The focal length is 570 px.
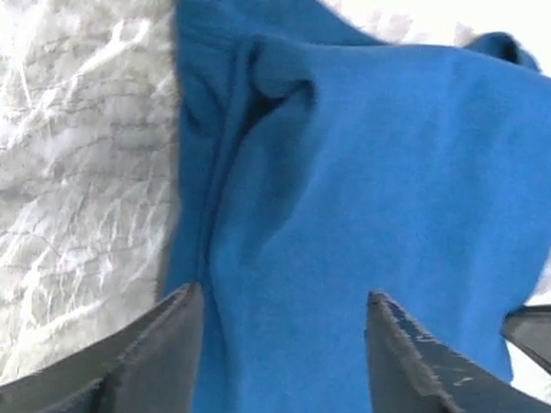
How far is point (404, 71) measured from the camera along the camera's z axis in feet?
0.646

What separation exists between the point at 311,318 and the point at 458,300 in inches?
3.37

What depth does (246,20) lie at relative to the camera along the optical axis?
188mm

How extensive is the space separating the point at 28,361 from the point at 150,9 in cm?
12.6

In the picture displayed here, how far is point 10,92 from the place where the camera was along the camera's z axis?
168 mm

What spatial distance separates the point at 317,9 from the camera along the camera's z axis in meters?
0.214

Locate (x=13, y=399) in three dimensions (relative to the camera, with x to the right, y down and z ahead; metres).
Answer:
(-0.035, 0.026, 0.075)

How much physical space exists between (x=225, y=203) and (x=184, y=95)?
0.039 m

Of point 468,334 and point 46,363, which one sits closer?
point 46,363

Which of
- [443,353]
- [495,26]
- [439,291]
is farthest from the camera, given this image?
[495,26]

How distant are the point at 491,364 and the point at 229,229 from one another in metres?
0.199

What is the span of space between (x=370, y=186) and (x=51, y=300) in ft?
0.395

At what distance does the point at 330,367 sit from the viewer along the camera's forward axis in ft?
0.779

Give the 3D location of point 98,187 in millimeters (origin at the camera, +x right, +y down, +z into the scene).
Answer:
(-59, -6, 192)

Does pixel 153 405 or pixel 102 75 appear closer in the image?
pixel 153 405

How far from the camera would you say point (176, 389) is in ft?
0.387

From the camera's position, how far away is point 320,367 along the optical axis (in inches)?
9.22

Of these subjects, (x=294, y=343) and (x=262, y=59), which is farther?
(x=294, y=343)

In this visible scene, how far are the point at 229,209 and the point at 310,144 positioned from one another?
0.035m

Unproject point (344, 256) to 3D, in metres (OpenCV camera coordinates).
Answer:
(0.027, 0.020, 0.220)

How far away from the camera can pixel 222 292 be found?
19.8 cm

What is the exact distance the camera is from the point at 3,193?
0.175 m

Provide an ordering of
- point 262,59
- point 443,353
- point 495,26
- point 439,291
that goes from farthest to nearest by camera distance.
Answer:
point 495,26
point 439,291
point 262,59
point 443,353
